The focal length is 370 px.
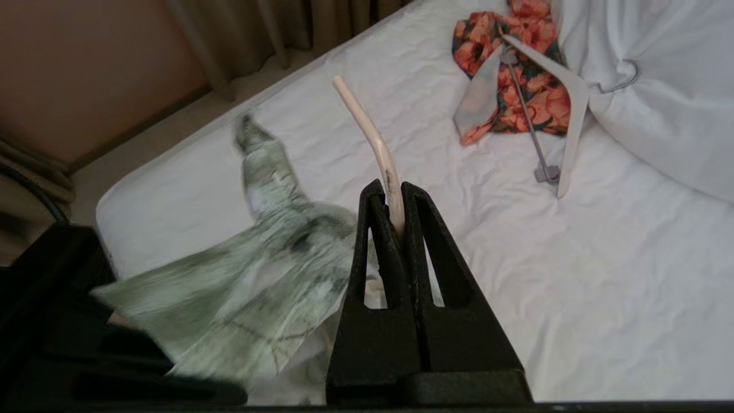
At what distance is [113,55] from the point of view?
1.480 m

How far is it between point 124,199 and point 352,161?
1.719ft

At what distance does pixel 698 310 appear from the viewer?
679 mm

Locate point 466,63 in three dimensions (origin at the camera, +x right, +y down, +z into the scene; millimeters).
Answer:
(246, -363, 924)

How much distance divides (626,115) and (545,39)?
0.275m

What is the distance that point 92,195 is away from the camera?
5.087 ft

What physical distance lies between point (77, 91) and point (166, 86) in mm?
366

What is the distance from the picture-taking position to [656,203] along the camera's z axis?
0.769 m

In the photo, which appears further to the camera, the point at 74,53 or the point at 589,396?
the point at 74,53

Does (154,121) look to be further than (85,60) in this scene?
Yes

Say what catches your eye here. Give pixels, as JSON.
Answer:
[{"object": "hanger", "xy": [373, 137]}]

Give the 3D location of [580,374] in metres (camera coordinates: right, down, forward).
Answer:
(0.375, 0.294, 0.647)

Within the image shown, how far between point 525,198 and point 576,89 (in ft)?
0.885

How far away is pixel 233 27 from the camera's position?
170.0cm

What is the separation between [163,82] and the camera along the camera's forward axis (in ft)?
5.615

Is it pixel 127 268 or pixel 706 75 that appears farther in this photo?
pixel 127 268

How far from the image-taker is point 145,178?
33.29 inches

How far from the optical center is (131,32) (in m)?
1.489
